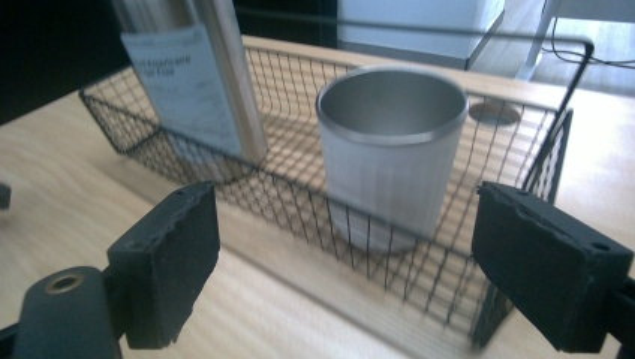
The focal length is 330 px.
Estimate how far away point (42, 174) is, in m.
0.351
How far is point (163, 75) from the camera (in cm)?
23.0
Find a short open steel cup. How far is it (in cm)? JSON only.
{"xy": [390, 147], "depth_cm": 16.8}
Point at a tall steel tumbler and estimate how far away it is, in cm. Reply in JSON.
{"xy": [190, 74], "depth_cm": 23.2}
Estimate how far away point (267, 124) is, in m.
0.370
